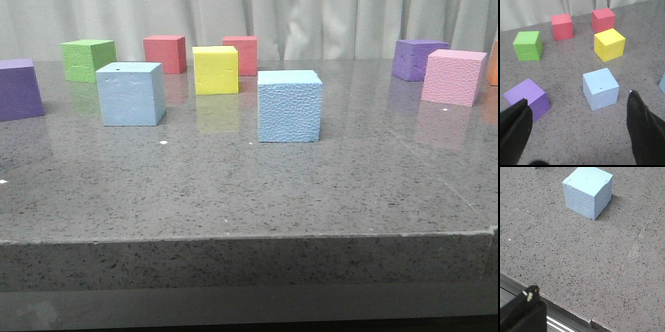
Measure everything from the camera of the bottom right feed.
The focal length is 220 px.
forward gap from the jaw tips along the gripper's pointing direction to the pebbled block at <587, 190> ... 253 millimeters
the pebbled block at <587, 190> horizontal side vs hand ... left
